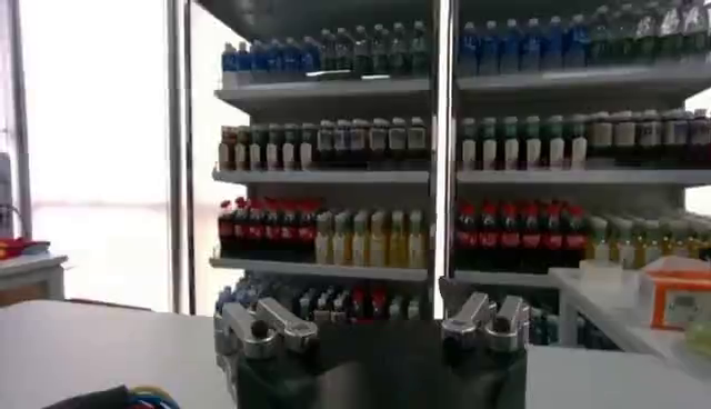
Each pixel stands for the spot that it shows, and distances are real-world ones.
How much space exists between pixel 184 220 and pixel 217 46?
1.062 meters

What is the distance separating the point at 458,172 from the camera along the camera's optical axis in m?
1.293

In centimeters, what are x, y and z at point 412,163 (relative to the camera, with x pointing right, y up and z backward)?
(20.5, 18.4, -142.2)

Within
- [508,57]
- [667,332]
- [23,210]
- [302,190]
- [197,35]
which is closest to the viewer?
[667,332]

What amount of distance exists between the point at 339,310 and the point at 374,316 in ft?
0.458

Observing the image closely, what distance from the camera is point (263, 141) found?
5.008ft

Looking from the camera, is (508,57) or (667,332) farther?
(508,57)

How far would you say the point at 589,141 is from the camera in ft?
4.133

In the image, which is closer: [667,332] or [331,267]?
[667,332]

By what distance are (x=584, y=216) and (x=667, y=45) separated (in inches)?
24.61

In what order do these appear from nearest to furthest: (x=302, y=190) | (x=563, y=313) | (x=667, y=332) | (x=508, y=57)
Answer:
(x=667, y=332) → (x=563, y=313) → (x=508, y=57) → (x=302, y=190)

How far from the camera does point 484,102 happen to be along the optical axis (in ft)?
4.849

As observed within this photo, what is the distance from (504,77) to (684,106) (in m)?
0.785

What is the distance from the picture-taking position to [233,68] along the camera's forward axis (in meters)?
1.559

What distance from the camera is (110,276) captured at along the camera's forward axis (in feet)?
8.067

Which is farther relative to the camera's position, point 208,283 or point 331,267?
point 208,283

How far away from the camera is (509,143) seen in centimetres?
130.4

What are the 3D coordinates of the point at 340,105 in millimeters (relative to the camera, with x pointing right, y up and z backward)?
(-80, 447, -1545)

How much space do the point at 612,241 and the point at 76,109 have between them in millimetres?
3083

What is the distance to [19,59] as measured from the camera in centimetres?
245.7

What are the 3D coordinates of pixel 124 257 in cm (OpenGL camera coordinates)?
(-155.6, -30.2, -241.9)

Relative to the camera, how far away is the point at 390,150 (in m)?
1.419

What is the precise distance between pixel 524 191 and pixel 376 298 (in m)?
0.768
